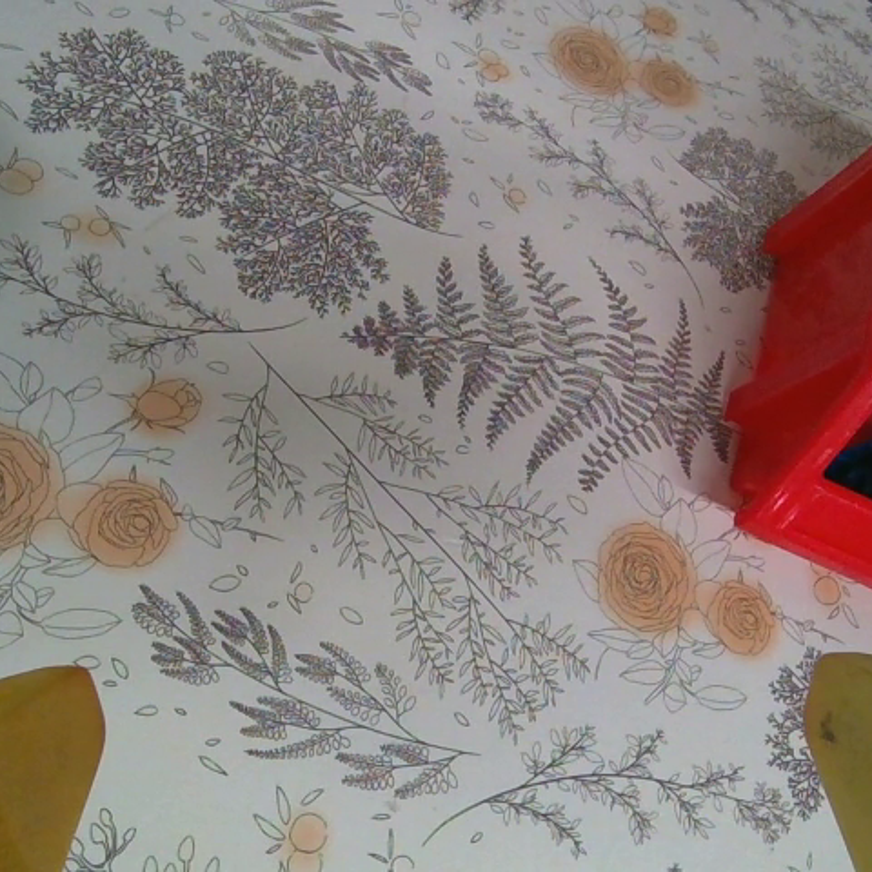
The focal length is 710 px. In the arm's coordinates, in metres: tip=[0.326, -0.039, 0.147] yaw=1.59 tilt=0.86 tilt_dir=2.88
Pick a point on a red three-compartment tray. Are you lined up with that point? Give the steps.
Red three-compartment tray: pixel (792, 407)
Going straight down, the gripper lands at: (314, 702)
Error right in the picture ≈ 0.154 m
Error up in the picture ≈ 0.094 m
Picture right, in the arm's axes = (cos(yaw), sin(yaw)) = (cos(1.59), sin(1.59)) = (-0.019, 1.000)
Picture up, in the arm's axes = (-sin(yaw), cos(yaw)) = (-1.000, -0.019)
Move = error right × picture right + error up × picture up = 0.154 × (-0.019, 1.000) + 0.094 × (-1.000, -0.019) = (-0.097, 0.152) m
Goal = tip + move = (0.326, -0.039) + (-0.097, 0.152) = (0.229, 0.113) m
Distance to move = √((-0.097)² + 0.152²) = 0.180 m
Lined up (within 0.02 m)? 0.180 ≥ 0.02, so no
